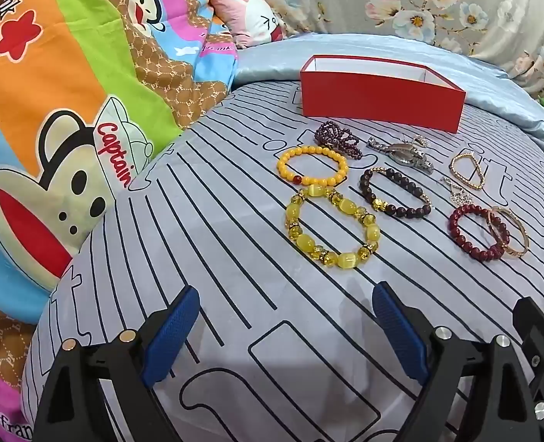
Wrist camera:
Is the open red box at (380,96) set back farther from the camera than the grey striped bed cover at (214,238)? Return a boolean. True
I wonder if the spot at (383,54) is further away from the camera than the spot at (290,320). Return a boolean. True
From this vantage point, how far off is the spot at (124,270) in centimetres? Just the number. 16.2
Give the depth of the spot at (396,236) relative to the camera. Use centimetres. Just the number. 15.5
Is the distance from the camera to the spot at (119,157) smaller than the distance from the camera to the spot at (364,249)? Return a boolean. False
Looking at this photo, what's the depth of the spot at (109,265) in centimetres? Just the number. 16.7
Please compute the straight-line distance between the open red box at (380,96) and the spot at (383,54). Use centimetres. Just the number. 51.5
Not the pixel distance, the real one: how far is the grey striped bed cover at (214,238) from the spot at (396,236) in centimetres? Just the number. 13.4
